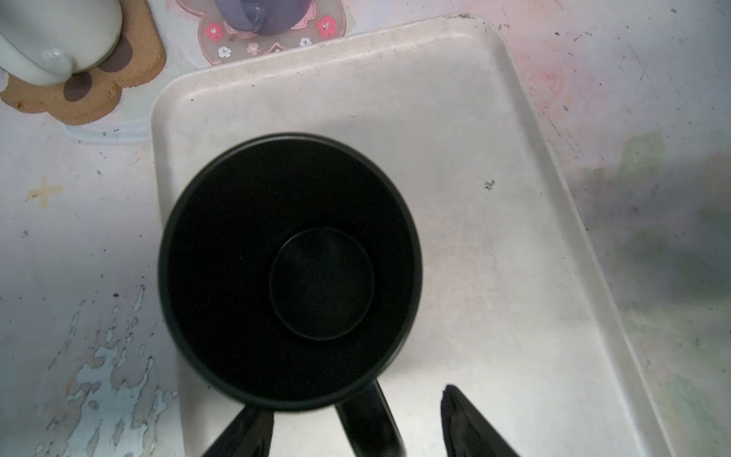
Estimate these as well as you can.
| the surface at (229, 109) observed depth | 19.1 centimetres |
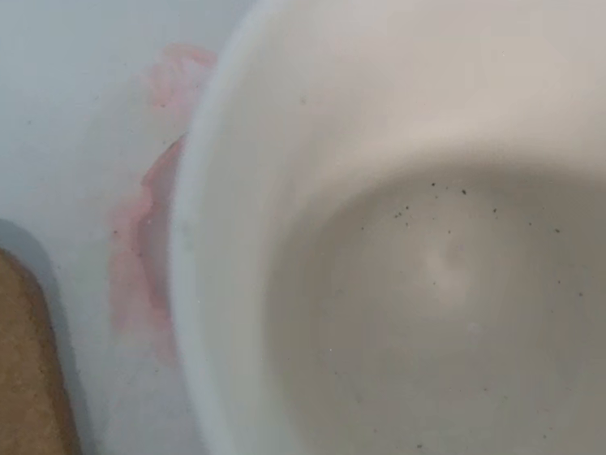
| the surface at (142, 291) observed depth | 14.6 centimetres |
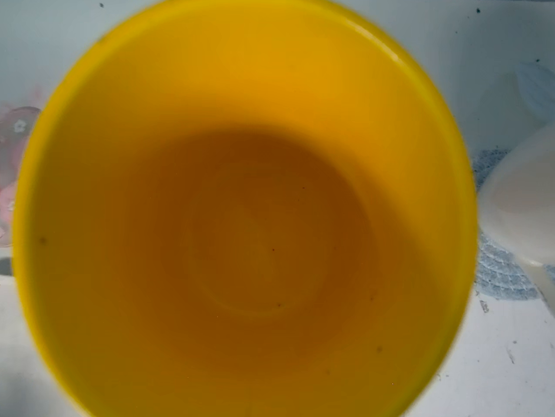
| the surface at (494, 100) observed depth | 24.6 centimetres |
